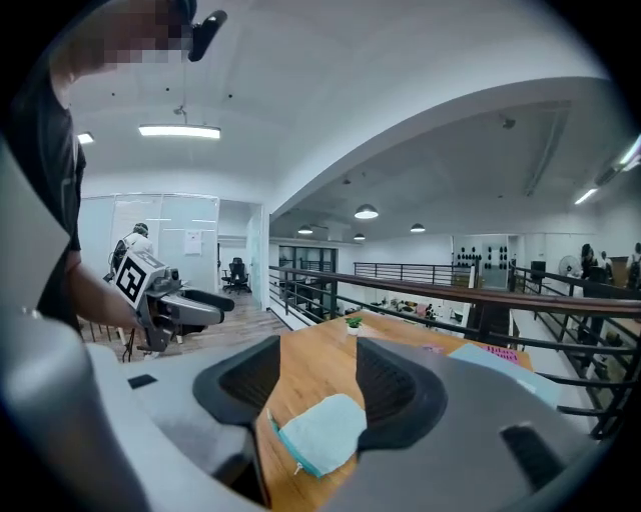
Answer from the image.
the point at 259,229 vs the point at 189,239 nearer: The point at 189,239.
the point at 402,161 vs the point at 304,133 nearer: The point at 304,133.
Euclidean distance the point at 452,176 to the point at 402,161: 1.53 m.
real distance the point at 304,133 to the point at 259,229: 2.00 m.
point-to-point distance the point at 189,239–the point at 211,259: 0.55 m.
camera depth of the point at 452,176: 2.80 m.
